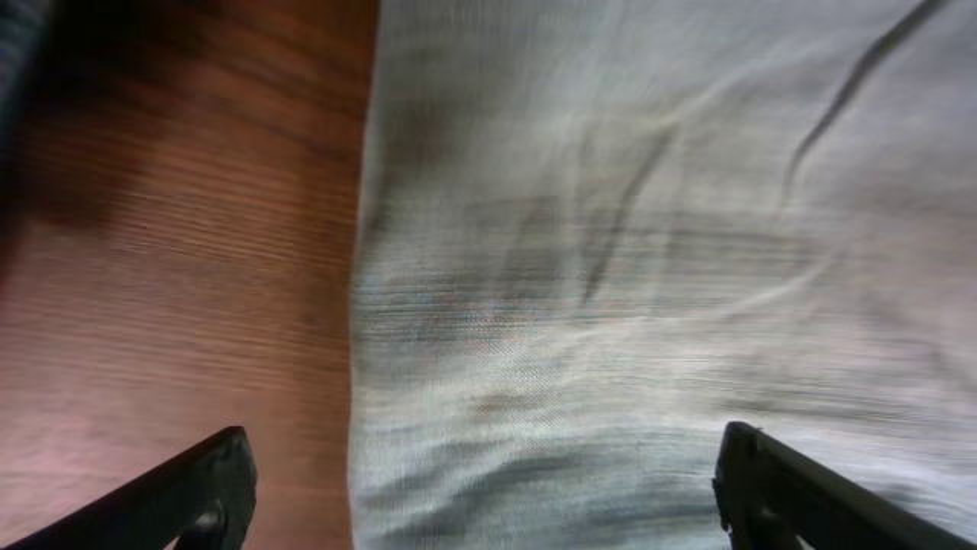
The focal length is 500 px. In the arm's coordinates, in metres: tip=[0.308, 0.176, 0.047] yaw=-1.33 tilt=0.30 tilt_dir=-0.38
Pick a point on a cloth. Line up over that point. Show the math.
Cloth: at (666, 258)
Where the gripper would land: (453, 345)
Offset right in the picture: about 0.070 m
Offset up in the picture: about 0.025 m
Picture right, in the arm's axes = (cos(yaw), sin(yaw)) = (cos(-1.33), sin(-1.33)) = (0.238, -0.971)
Picture up, in the arm's axes = (-sin(yaw), cos(yaw)) = (0.971, 0.238)
Move = offset right * picture right + offset up * picture up = 0.070 * (0.238, -0.971) + 0.025 * (0.971, 0.238) = (0.041, -0.062) m
New position = tip + move = (0.308, 0.176) + (0.041, -0.062) = (0.349, 0.114) m
Distance to move = sqrt(0.041^2 + (-0.062)^2) = 0.074 m
Already lined up (within 0.02 m)? 0.074 >= 0.02, so no
